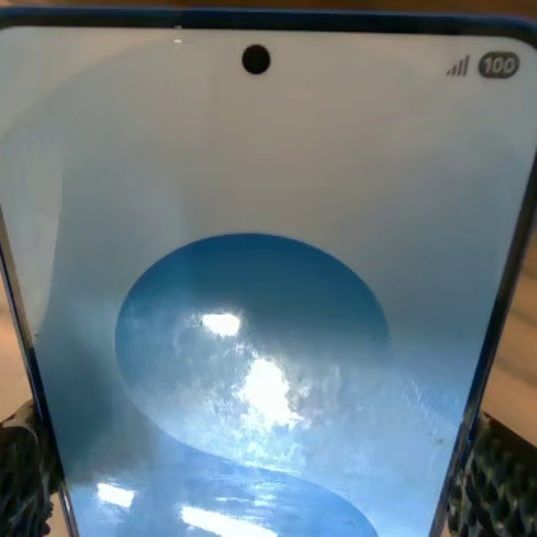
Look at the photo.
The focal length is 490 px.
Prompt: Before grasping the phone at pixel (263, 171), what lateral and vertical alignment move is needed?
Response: Right: 0.2 centimetres; up: 5.5 centimetres.

